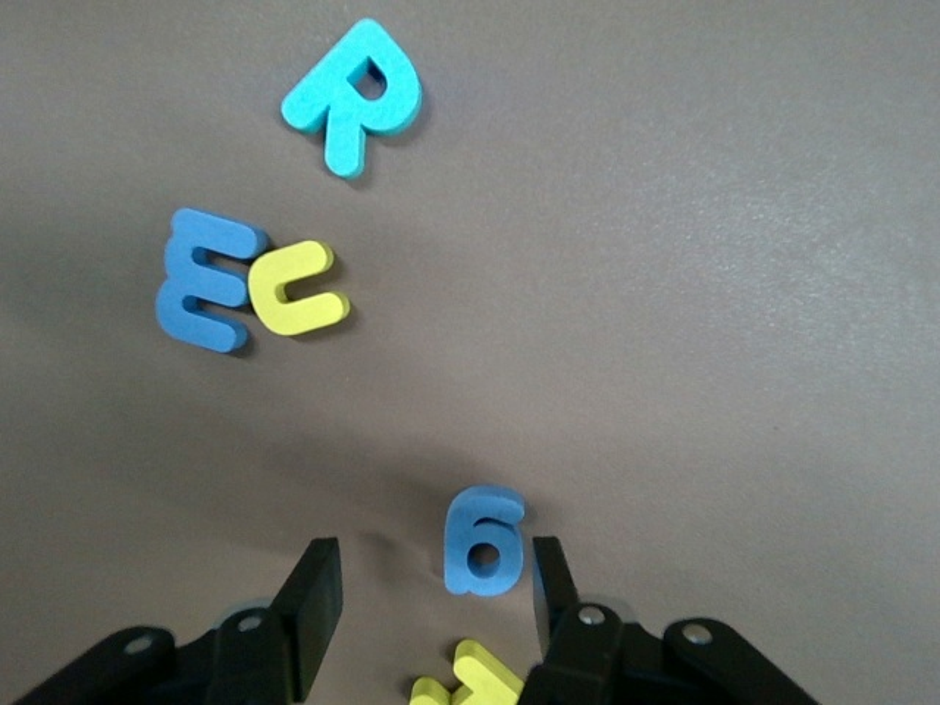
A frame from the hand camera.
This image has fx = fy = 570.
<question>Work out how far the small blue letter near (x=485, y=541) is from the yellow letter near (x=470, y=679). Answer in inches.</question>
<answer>1.9 inches.</answer>
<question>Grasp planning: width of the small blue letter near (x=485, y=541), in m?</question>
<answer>0.023 meters.</answer>
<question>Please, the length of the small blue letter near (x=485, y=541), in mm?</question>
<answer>34 millimeters.</answer>
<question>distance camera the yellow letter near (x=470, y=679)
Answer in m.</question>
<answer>0.177 meters.</answer>
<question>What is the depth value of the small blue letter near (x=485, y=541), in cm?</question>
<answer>16.7 centimeters.</answer>
